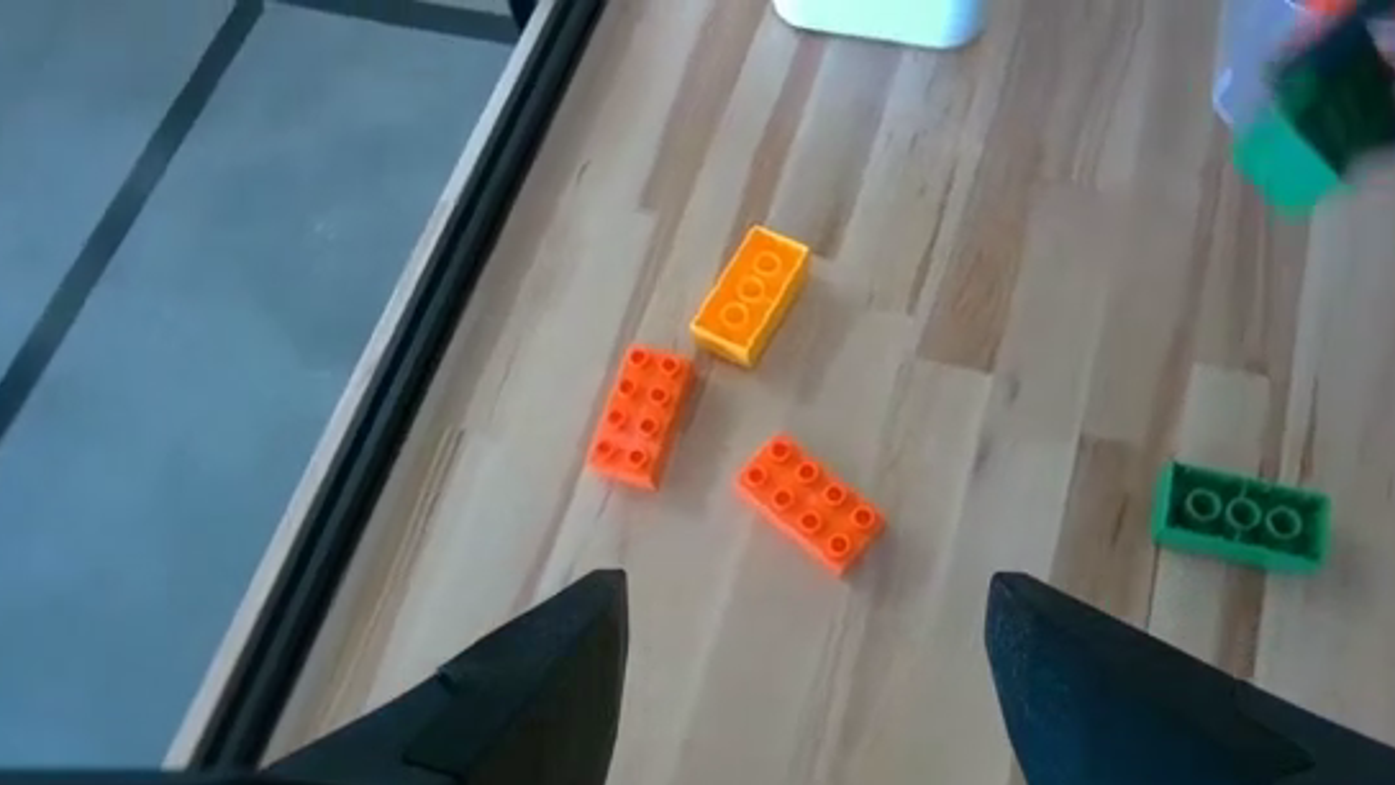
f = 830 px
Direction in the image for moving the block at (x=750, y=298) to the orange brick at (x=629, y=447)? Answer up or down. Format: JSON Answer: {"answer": "down"}
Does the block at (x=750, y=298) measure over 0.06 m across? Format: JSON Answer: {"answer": false}
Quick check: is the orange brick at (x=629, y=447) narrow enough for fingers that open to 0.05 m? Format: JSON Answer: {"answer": true}
